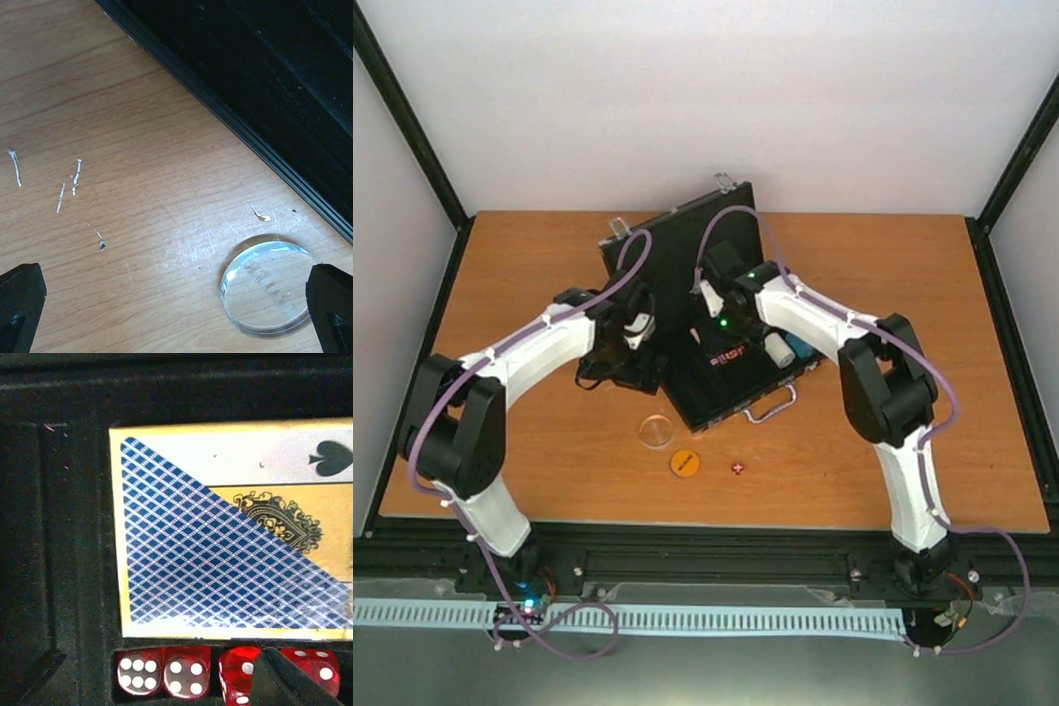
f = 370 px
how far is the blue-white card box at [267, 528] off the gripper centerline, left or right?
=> right 3.1 centimetres
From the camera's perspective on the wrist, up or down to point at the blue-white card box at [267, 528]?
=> up
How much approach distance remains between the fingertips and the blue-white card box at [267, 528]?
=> 2.6 centimetres
